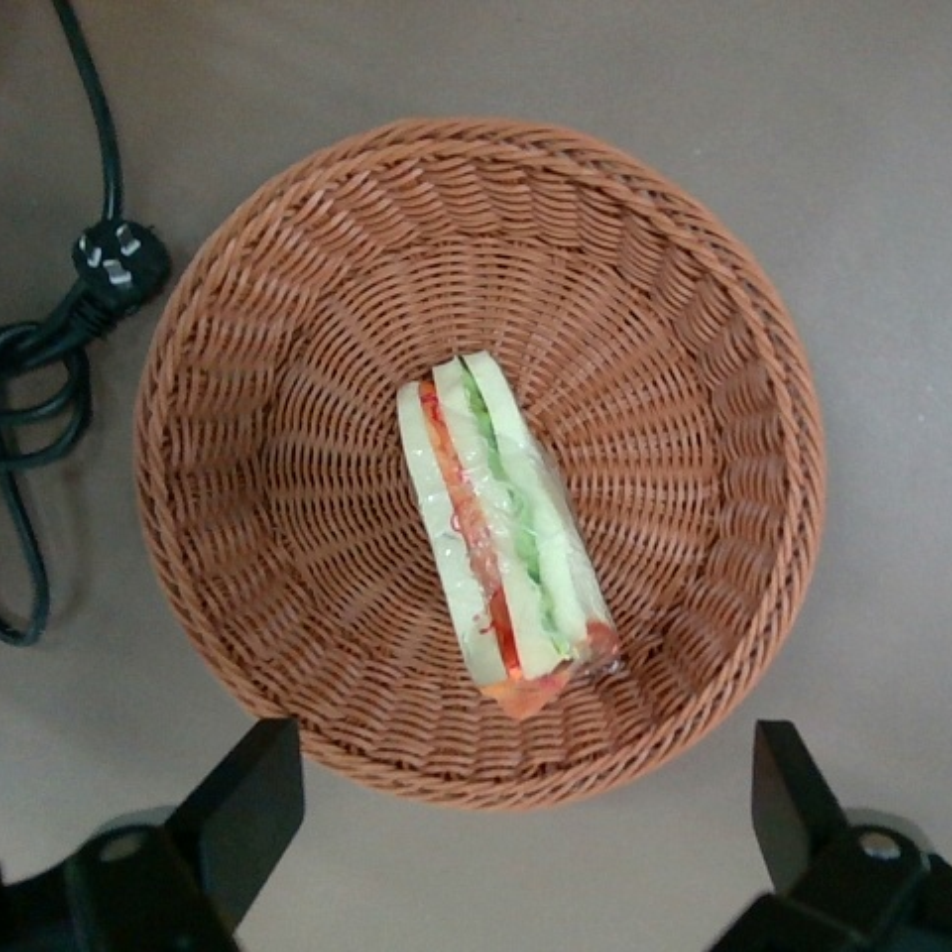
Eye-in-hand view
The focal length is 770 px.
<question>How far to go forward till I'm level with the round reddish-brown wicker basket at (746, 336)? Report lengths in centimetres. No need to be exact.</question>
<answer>Looks like 16cm.</answer>
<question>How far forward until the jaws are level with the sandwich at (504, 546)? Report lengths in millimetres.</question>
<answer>I'd say 116mm.</answer>
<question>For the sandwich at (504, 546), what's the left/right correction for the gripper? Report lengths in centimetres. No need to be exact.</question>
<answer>Probably 2cm left.</answer>
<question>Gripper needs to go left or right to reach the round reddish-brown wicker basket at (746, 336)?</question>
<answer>My answer: right.</answer>
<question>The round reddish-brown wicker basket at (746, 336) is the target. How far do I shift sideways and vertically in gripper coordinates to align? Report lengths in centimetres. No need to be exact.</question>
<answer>It's 7cm right and 9cm up.</answer>
